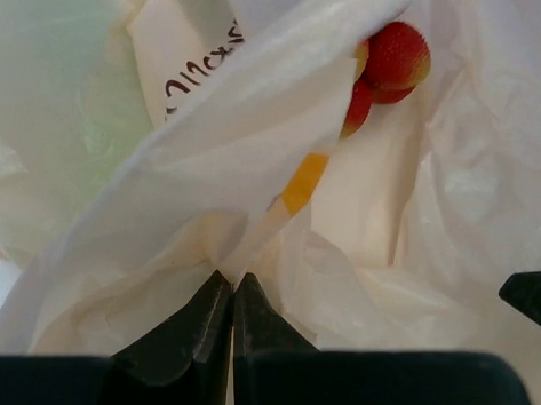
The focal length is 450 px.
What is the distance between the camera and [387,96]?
0.892ft

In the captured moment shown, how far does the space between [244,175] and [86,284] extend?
0.073m

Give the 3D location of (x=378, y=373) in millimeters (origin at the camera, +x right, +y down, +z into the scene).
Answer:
(8, 13, 34)

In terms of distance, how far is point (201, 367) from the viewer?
2.79 inches

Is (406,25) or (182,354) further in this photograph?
(406,25)

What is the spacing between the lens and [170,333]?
0.296ft

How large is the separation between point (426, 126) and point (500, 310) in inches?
5.35

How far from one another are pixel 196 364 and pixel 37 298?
12.5 centimetres

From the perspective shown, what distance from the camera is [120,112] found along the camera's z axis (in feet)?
0.717

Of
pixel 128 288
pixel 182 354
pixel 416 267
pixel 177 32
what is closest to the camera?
pixel 182 354

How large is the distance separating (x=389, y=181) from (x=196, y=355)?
24.5cm

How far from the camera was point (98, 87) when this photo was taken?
0.221m

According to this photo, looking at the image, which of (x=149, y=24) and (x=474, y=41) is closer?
(x=149, y=24)

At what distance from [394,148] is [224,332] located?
23.9 cm

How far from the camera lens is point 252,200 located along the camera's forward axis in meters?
0.153

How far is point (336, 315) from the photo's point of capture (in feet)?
0.791

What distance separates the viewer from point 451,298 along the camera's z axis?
29.0 centimetres

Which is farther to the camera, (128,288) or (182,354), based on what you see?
(128,288)

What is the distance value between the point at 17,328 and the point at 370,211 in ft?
0.679

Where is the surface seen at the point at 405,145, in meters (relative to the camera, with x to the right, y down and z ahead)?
(0.093, -0.039, 0.316)

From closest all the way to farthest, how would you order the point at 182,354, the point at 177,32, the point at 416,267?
the point at 182,354 → the point at 177,32 → the point at 416,267

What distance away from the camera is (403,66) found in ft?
0.821

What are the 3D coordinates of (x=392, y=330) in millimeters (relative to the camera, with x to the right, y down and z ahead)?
(71, 74, 259)
